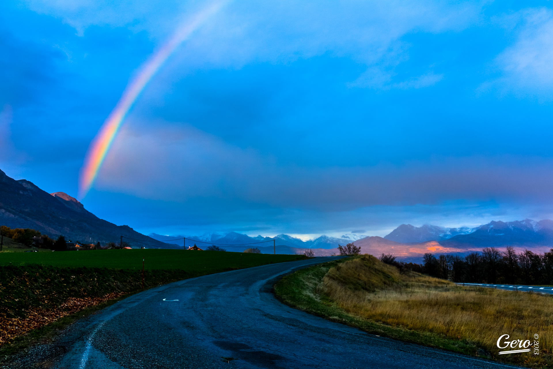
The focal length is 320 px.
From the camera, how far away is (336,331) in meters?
11.5

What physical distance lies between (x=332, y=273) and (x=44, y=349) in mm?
38030

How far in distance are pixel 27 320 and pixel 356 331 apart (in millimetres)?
13026

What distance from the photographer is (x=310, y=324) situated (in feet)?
41.4

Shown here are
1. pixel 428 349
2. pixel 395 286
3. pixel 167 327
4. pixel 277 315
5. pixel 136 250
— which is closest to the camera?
pixel 428 349

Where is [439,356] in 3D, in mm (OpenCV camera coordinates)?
(4511, 4767, 9008)

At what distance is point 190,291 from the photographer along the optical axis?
72.8ft

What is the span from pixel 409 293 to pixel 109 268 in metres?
33.2

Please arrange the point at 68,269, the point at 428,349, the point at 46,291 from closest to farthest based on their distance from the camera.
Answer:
1. the point at 428,349
2. the point at 46,291
3. the point at 68,269

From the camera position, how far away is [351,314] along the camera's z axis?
1619 centimetres

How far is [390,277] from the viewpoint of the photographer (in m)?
62.9

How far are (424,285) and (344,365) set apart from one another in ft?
183

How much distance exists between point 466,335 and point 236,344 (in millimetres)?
8328

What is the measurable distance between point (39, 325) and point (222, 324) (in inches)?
286

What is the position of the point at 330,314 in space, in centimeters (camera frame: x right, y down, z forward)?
(247, 597, 1490)

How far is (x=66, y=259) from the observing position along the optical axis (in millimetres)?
47562

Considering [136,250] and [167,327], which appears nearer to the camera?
[167,327]

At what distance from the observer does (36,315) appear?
45.9 feet

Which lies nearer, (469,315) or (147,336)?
(147,336)

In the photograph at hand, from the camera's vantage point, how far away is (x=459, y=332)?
12336 millimetres

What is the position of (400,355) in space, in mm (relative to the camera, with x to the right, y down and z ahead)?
(3421, 4690, 8938)

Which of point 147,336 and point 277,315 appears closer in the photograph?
point 147,336

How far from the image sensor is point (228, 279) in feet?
98.8
